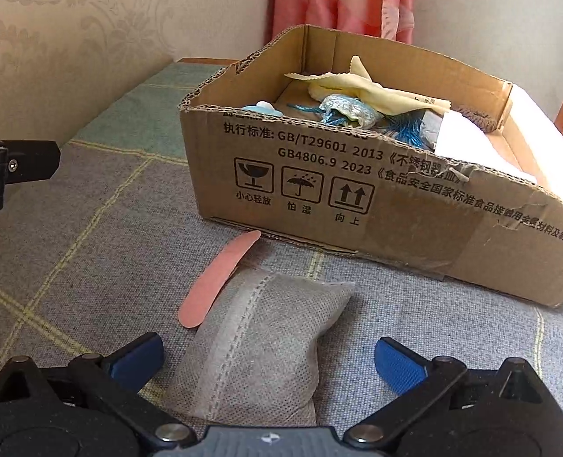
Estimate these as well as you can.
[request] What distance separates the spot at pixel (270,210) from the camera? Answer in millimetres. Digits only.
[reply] 175
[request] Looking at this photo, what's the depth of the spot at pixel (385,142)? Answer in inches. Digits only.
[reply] 5.0
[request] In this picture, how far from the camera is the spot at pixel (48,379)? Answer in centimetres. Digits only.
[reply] 7.2
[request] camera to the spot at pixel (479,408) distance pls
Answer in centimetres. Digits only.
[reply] 5.9
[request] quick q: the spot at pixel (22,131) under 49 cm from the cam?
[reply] yes
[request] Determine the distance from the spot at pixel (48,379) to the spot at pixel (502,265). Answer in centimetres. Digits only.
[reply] 20.9
